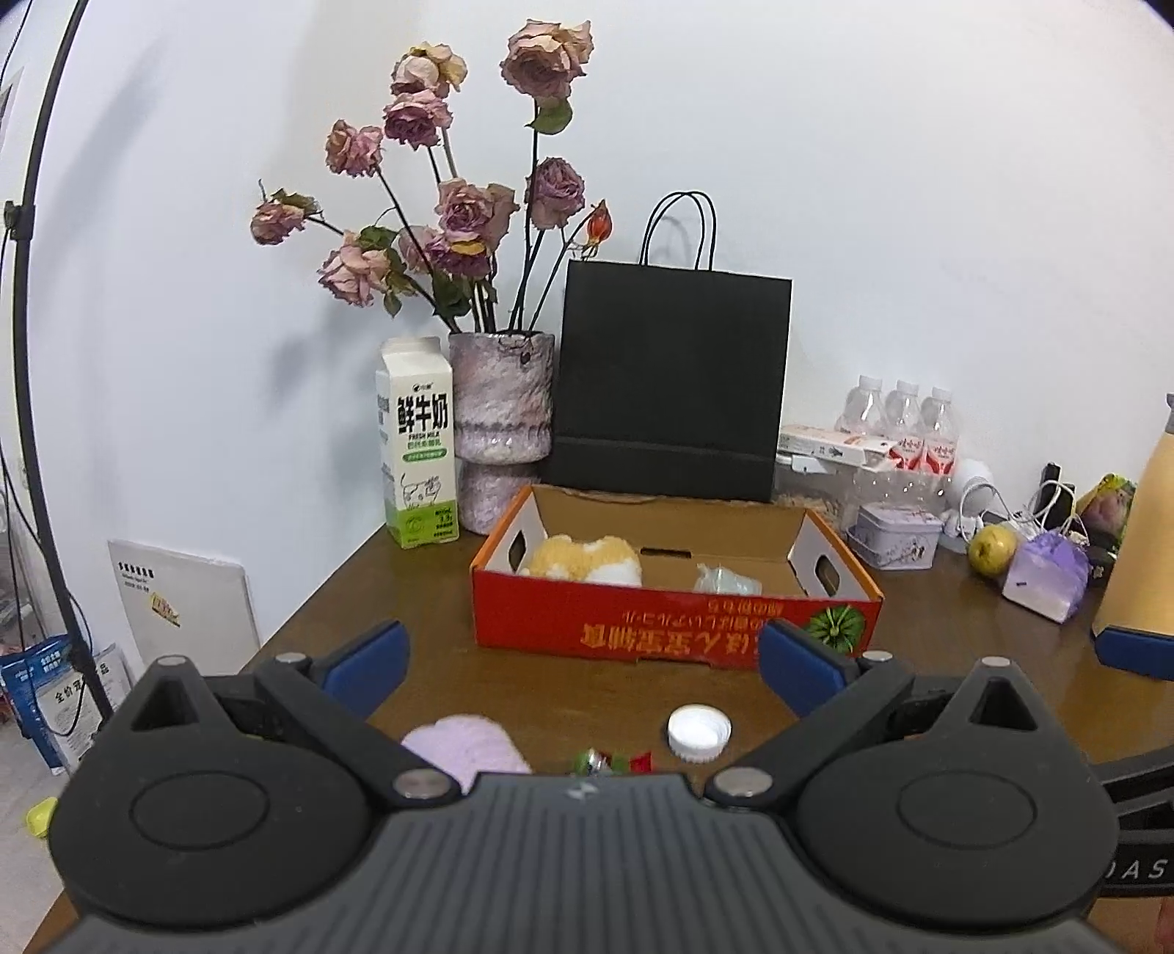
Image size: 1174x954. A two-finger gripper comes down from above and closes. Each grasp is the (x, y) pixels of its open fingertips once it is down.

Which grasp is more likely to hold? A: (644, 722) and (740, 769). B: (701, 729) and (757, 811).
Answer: A

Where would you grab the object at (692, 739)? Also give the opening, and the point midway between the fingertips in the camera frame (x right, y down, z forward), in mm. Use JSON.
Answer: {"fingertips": [[652, 732], [741, 748]], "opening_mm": 61, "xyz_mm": [73, 165, 329]}

